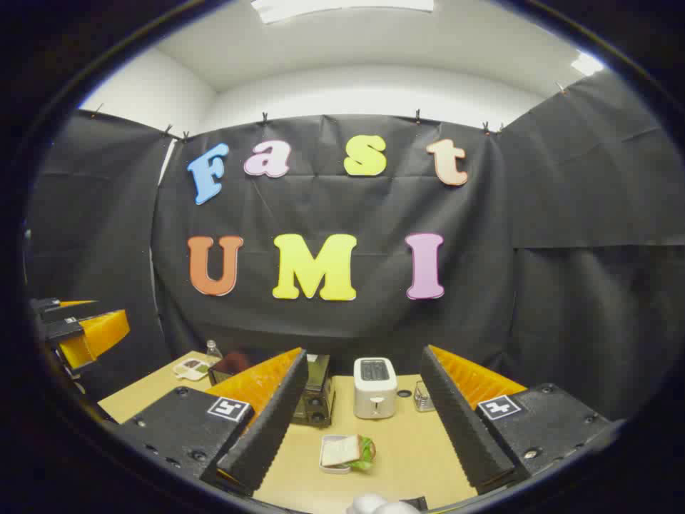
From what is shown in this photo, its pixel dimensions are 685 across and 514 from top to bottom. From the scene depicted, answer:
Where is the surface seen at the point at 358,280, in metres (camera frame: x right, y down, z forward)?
(0.064, 0.105, 0.908)

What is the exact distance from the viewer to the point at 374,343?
874 millimetres

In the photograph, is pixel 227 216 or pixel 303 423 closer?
pixel 303 423

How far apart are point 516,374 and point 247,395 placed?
3.647 feet

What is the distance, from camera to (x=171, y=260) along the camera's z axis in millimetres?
914

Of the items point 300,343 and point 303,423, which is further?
point 300,343

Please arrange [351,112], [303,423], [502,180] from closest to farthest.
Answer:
[303,423], [502,180], [351,112]

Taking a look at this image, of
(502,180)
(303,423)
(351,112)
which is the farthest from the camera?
(351,112)

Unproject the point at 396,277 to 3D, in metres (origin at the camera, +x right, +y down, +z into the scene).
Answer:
(0.215, 0.092, 0.891)

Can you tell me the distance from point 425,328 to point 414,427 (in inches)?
19.15

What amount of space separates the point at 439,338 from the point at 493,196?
77.1cm

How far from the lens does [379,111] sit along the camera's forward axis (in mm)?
962

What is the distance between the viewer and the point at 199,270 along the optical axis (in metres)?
0.925

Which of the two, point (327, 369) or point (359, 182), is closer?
point (327, 369)

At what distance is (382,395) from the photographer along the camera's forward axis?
506mm

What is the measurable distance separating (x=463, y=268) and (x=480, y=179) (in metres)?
0.480

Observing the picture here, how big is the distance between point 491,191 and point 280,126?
3.589 feet

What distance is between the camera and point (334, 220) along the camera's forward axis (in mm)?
936

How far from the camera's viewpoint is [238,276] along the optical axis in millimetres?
933

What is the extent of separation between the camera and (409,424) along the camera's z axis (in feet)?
1.544

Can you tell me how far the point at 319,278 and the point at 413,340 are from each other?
49.2 centimetres

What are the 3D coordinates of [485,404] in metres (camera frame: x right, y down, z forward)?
(0.057, 0.067, 0.059)

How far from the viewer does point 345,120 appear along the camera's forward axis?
0.941 m
